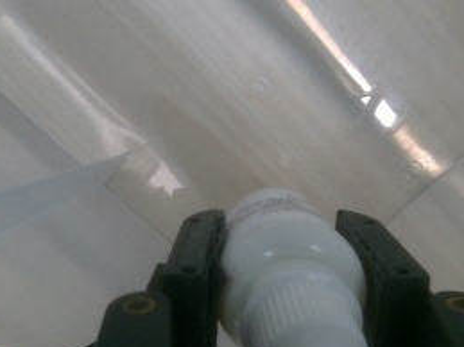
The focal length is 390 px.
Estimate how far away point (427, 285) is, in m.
0.074
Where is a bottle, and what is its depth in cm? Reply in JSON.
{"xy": [292, 294], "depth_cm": 6.8}
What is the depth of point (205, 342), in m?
0.076
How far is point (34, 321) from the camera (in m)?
0.166
